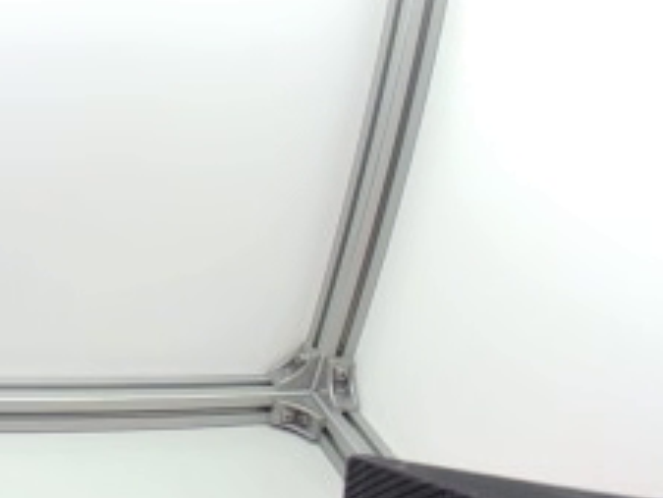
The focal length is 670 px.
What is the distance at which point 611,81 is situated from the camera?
433 mm

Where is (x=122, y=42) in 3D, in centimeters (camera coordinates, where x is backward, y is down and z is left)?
(-50.7, -17.0, 16.2)

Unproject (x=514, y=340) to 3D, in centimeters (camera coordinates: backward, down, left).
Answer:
(-50.9, 6.8, -14.5)

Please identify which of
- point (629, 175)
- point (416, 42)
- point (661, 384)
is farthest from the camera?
point (416, 42)

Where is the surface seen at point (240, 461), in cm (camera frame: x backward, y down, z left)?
(-60.9, 20.1, 8.2)

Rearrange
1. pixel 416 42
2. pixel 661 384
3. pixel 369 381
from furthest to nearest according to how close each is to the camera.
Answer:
pixel 369 381
pixel 416 42
pixel 661 384

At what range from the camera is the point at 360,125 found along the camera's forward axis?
25.29 inches

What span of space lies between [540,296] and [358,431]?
256 millimetres

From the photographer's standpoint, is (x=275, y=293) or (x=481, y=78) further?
(x=275, y=293)

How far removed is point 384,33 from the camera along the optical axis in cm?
60.9

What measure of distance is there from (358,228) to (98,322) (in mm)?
262

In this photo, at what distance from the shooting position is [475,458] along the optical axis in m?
0.530

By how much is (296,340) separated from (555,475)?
335mm

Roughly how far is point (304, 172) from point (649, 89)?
0.336m

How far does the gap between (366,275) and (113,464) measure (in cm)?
30.2

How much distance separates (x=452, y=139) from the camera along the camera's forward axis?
0.582 meters

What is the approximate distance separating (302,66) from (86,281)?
276mm

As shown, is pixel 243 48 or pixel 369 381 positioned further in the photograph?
pixel 369 381

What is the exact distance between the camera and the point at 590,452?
433 mm

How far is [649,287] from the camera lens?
40.6cm

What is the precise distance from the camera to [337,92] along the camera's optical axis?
2.032 feet

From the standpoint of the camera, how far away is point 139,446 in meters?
0.586

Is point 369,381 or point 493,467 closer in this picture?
point 493,467
